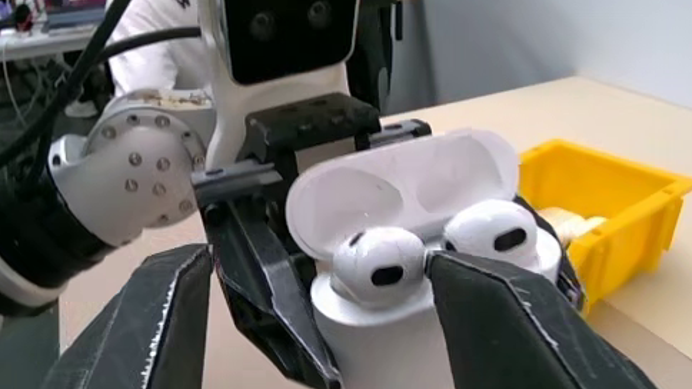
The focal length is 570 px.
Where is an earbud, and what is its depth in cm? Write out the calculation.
Location: (379, 265)
Edge pixels: (378, 228), (378, 306)
Apparent size = 306 - 228 = 78 px
Real size ≈ 1.6 cm
Distance = focal length * real size / apparent size = 570 * 1.6 / 78 = 11.7 cm
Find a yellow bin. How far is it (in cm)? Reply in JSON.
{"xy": [569, 176], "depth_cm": 48.4}
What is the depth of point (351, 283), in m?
0.11
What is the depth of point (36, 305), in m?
0.28
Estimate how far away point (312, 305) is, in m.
0.13
